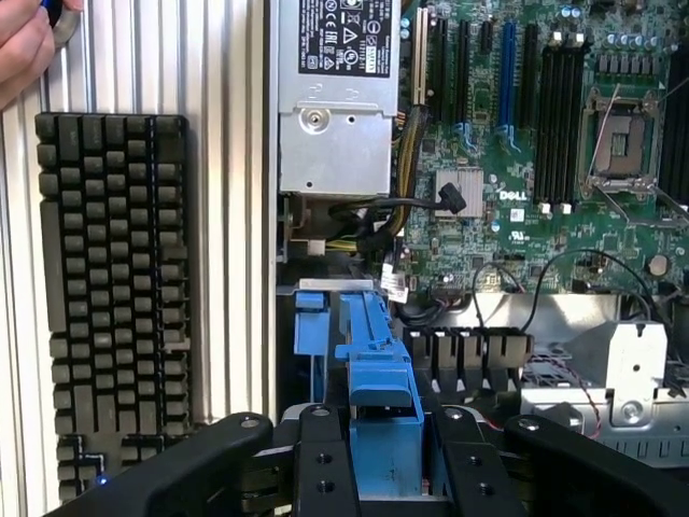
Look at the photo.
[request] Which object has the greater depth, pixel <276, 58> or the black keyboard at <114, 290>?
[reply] the black keyboard at <114, 290>
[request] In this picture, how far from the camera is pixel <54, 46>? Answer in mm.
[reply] 363 mm
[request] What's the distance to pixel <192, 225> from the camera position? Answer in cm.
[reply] 39.5 cm
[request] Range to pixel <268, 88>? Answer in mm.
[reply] 227 mm
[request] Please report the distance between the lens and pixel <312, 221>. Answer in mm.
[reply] 384 mm
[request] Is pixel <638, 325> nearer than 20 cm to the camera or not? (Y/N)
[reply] N
